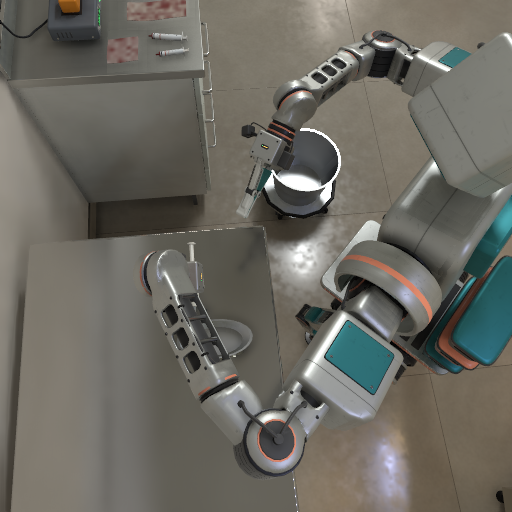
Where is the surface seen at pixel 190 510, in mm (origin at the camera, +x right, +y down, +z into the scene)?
(-147, 572, 1047)

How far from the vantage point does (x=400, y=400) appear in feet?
6.30

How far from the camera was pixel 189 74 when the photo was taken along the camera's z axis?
4.546ft

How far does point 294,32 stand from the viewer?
8.468 feet

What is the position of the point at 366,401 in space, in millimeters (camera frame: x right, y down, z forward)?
(179, 236, 756)

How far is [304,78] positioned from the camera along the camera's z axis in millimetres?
1035

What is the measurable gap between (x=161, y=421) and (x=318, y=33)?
7.449ft

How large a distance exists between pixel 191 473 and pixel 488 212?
84.6cm

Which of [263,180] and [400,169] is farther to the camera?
[400,169]

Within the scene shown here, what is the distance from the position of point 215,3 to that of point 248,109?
74.1 cm

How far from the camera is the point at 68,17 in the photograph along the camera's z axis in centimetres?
134.7

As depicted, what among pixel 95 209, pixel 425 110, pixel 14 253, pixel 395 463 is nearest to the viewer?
pixel 425 110

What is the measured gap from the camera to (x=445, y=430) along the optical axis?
74.27 inches

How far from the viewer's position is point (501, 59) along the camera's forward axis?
2.210 feet

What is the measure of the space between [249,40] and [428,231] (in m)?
2.06

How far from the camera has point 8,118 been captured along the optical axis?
1.33 meters

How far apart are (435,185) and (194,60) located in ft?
2.77

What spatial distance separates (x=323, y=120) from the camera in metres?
2.39

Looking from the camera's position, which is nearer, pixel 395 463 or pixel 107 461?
pixel 107 461

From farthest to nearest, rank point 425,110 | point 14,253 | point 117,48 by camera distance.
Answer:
point 117,48 > point 14,253 > point 425,110

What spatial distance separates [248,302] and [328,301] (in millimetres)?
907

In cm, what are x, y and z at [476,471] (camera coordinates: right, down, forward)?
(86.9, 85.0, 183.8)

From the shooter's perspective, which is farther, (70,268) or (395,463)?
(395,463)
